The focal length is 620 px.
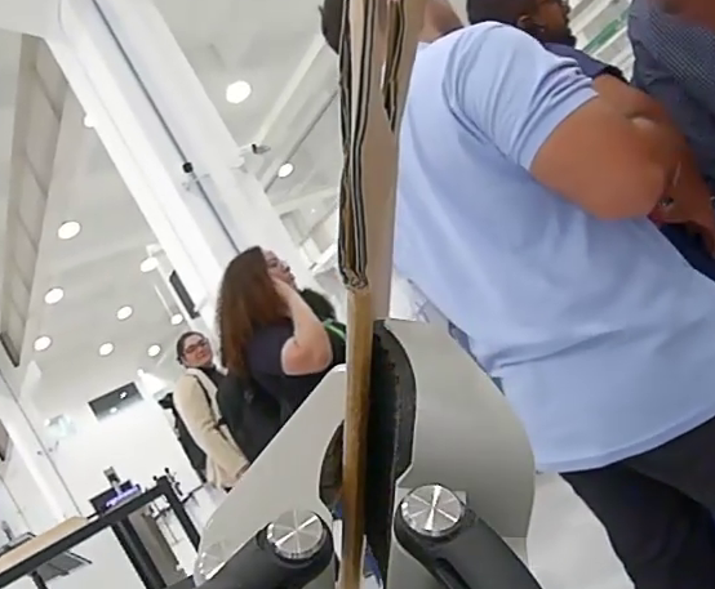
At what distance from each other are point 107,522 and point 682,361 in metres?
1.072

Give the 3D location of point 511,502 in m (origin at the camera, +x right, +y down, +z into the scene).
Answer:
(0.023, 0.033, 0.092)

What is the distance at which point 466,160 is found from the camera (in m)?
0.854

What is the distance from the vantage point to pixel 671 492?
0.991 meters

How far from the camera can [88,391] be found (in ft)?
19.722

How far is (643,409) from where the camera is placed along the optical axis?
2.676 feet

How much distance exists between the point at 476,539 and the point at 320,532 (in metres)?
0.021

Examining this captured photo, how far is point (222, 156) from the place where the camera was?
114.80 inches

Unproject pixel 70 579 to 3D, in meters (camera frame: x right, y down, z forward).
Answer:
(-0.545, 0.532, 1.111)

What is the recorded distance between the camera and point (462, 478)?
93 mm

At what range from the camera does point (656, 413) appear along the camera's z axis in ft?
2.656

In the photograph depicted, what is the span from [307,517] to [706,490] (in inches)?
37.38

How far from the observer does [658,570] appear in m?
1.005

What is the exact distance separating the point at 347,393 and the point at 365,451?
0.038 feet

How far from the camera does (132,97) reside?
2898 mm

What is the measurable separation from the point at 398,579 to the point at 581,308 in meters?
0.803

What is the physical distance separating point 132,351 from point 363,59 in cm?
649.1

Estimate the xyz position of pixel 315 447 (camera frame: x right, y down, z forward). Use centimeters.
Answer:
(-0.9, 2.7, 10.5)
